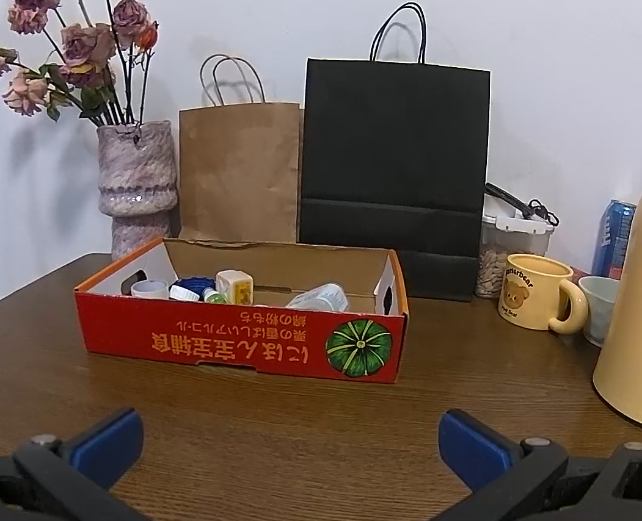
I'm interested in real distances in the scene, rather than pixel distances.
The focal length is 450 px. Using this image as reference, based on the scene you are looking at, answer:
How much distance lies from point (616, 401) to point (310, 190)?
1.542 ft

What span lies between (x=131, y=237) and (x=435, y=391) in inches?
21.05

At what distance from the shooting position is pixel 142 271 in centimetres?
55.7

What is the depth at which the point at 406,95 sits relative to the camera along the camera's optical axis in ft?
1.91

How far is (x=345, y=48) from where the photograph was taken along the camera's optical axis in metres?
0.68

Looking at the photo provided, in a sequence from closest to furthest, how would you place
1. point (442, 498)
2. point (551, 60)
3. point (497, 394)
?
point (442, 498), point (497, 394), point (551, 60)

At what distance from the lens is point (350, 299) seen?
0.62 metres

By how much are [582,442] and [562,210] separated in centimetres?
48.1

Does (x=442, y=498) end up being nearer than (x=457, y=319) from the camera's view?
Yes

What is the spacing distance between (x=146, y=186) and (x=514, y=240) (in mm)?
558

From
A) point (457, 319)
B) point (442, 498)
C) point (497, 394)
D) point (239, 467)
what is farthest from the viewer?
point (457, 319)

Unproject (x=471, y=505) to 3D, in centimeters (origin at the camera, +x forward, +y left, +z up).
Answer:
(6.3, -2.5, -3.9)

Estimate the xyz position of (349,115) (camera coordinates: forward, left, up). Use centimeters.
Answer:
(60.2, -4.1, 20.0)

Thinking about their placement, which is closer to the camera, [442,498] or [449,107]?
[442,498]

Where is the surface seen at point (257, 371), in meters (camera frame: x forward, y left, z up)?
(0.423, 0.061, -0.106)

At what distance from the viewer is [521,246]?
2.017 feet

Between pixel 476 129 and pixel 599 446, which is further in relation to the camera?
pixel 476 129

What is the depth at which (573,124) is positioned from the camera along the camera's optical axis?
652 mm

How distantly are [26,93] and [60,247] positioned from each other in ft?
1.33

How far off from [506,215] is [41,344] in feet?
2.08

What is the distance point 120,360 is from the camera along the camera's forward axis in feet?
1.40

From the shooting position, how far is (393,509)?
0.26m

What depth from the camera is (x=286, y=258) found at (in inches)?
24.61
